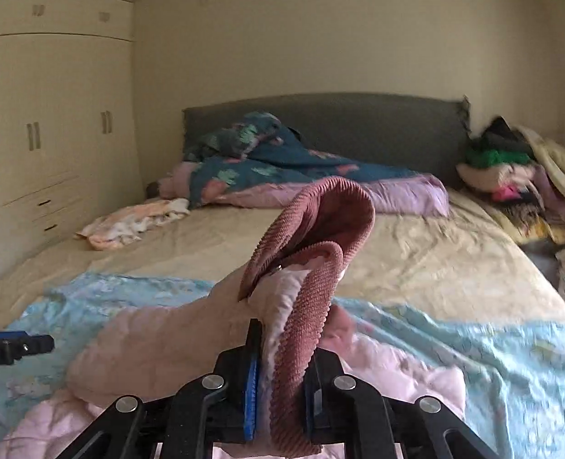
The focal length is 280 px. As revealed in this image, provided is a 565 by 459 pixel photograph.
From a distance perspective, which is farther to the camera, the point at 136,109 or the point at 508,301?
the point at 136,109

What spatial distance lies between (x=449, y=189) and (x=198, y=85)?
2.15 meters

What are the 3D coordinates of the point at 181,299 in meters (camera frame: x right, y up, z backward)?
(-0.215, -0.147, -0.558)

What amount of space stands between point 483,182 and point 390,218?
790mm

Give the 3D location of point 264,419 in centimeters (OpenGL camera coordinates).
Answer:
(-0.5, -5.9, -7.3)

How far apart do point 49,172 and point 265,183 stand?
6.014 feet

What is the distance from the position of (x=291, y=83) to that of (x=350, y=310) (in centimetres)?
197.1

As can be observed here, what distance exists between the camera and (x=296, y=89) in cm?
198.8

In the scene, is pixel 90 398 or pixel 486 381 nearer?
pixel 90 398

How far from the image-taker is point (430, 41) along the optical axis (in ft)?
5.12

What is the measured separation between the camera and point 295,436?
0.07 meters

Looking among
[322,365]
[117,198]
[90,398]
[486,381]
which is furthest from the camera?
[117,198]

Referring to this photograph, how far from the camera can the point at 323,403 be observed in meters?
0.07

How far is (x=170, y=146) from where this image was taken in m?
2.44

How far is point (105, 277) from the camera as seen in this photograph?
68.7cm

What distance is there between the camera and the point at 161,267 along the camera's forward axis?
29.02 inches

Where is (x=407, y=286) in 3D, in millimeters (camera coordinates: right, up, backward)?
(283, -123, -580)

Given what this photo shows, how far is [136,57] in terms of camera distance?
2242 millimetres

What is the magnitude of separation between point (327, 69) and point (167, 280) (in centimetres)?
193.4

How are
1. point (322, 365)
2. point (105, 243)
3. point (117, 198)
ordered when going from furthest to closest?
point (117, 198) → point (105, 243) → point (322, 365)

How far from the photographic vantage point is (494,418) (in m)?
0.23

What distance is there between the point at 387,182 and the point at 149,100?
7.897 feet

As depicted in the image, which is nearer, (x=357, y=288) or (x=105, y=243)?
(x=357, y=288)
